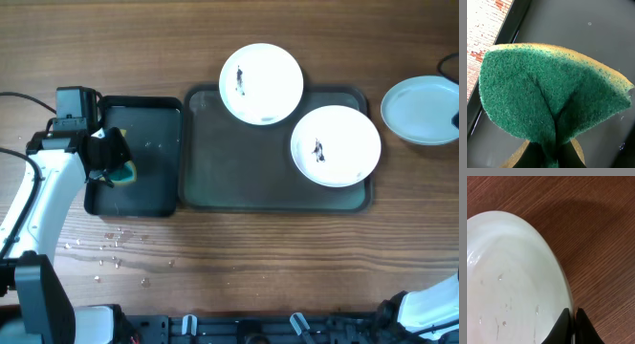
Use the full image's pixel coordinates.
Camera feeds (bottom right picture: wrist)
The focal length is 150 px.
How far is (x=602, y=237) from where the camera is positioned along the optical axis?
0.585 feet

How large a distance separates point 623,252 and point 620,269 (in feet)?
0.069

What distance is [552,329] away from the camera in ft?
0.219

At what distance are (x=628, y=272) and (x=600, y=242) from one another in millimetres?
48

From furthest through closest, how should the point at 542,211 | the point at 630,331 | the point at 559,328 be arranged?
the point at 542,211 → the point at 630,331 → the point at 559,328

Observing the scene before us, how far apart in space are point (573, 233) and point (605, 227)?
0.039 m

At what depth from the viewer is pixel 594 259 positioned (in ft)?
0.587

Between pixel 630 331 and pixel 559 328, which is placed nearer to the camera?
pixel 559 328

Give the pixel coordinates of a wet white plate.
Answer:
(495, 283)

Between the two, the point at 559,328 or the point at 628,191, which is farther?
the point at 628,191

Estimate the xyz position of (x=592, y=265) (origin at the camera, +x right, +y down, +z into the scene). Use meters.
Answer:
(0.051, 0.007, 0.179)

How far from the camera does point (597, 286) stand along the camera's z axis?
0.177 metres

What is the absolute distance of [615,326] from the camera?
0.553ft

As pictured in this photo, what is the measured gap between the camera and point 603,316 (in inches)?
6.80

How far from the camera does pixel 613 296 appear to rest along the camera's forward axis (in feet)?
0.561

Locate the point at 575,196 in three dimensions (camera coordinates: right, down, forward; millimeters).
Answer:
(32, -81, 190)

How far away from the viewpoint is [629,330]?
0.539ft

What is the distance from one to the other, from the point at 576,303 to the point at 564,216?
110 mm
